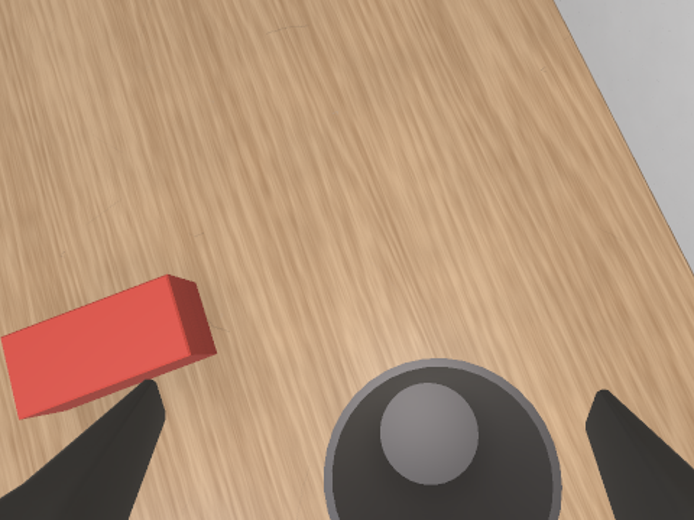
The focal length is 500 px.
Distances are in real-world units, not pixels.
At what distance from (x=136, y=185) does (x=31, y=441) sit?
15.6 centimetres

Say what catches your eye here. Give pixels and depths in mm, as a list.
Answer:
- cup [441, 449]: 255 mm
- block [107, 345]: 252 mm

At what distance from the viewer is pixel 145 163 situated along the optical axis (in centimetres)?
30.7

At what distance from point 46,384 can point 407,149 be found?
0.741 ft

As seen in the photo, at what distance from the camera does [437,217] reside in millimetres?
280

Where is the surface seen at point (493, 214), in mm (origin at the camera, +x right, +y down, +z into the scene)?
(84, -26, 277)

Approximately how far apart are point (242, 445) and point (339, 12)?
263 millimetres

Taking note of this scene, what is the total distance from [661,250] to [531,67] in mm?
128

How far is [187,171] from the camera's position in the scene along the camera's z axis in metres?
0.303

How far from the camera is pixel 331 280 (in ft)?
0.923

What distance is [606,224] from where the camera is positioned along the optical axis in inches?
10.55

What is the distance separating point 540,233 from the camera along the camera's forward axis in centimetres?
27.2

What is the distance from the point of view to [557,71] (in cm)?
28.6

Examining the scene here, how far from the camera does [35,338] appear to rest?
0.844 feet

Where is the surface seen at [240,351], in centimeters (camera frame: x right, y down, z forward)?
(-5.9, 5.1, 28.1)

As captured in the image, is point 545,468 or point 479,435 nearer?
point 545,468
